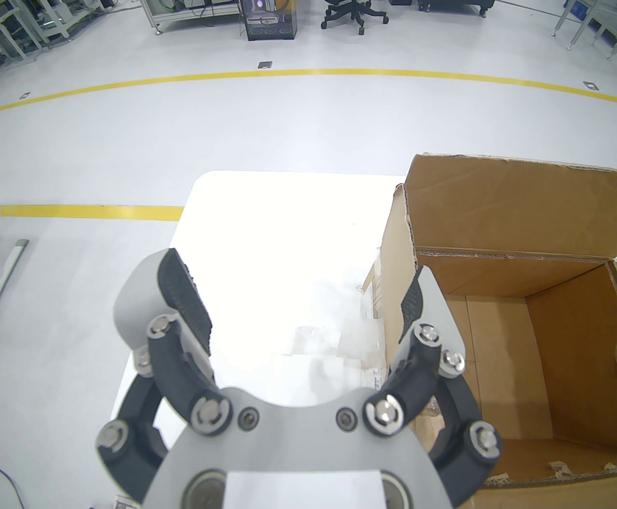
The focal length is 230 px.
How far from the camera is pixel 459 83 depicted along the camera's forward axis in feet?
5.711

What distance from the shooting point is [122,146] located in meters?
1.596

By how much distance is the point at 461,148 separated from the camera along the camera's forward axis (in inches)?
56.55

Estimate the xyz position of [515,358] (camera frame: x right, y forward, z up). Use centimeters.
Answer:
(35.4, 35.3, -16.6)

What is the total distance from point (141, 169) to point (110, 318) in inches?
38.69

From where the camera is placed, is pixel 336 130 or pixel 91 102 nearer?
pixel 336 130

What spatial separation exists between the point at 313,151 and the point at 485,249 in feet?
4.530

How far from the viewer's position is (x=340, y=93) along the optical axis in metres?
1.719

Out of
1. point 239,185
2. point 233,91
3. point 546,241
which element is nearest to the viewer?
point 546,241

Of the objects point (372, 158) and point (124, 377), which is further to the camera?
point (372, 158)

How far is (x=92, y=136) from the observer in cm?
167.0

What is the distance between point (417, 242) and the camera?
0.270 metres

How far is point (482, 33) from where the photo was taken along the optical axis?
2.151 metres

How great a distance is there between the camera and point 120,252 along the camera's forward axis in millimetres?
1229

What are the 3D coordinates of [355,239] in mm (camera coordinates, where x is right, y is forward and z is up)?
(114, 476, 37)

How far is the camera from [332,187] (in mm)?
535

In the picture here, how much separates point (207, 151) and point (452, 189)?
5.418 feet

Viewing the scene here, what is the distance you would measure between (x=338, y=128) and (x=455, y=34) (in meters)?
1.999

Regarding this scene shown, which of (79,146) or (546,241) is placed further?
(79,146)

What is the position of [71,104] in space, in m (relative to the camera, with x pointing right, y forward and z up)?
(-2.088, 1.897, 1.396)

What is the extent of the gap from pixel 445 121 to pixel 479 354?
1.779 meters

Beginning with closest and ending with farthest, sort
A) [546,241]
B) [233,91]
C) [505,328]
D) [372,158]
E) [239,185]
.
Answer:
[546,241]
[505,328]
[239,185]
[372,158]
[233,91]

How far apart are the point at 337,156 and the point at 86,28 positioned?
435.3cm
